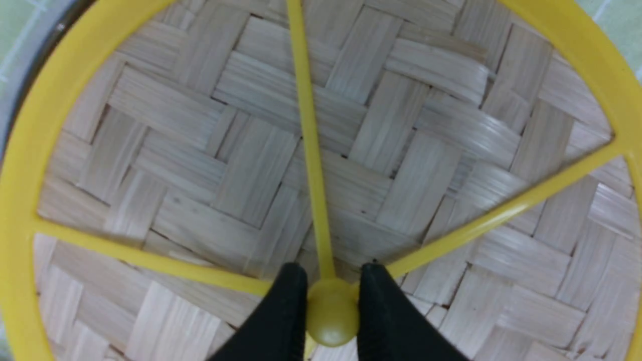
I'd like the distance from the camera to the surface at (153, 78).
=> roughly 13.2 cm
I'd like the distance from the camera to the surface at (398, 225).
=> roughly 11.9 cm
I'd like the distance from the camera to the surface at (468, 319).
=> roughly 12.1 cm
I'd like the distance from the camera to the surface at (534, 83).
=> roughly 12.1 cm
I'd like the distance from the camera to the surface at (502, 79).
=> roughly 12.1 cm
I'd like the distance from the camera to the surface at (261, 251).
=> roughly 12.2 cm
